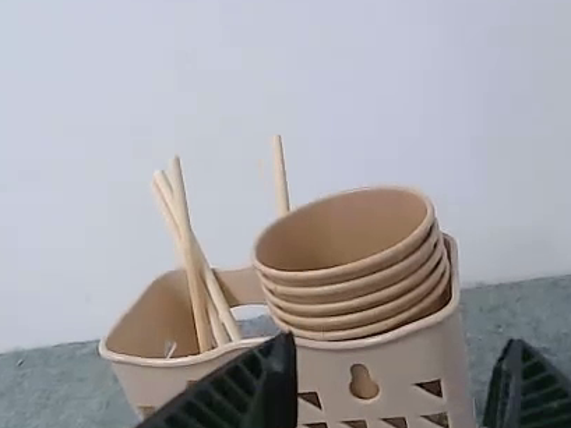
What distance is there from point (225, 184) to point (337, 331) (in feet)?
1.139

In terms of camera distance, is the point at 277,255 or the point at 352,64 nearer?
the point at 277,255

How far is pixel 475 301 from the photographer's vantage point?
0.478 m

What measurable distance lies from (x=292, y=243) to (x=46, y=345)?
1.658ft

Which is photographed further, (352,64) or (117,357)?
(352,64)

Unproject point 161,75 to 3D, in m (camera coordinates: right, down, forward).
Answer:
(-0.101, -0.113, 0.529)

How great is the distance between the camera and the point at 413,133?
490 mm

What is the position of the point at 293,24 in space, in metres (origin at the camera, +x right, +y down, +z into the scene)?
(0.007, -0.143, 0.481)

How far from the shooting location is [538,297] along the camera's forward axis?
453mm

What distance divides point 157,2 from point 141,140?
119mm

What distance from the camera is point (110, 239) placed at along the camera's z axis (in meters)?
0.618

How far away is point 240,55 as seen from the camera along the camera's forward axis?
0.503 metres

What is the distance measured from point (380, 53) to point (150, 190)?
0.797 ft

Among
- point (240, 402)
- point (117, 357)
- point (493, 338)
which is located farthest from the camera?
point (493, 338)

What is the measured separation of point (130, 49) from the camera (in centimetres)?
52.6

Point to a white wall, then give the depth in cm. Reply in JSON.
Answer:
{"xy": [513, 31], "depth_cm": 43.4}

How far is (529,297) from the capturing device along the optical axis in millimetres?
457

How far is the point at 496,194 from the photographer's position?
1.603ft
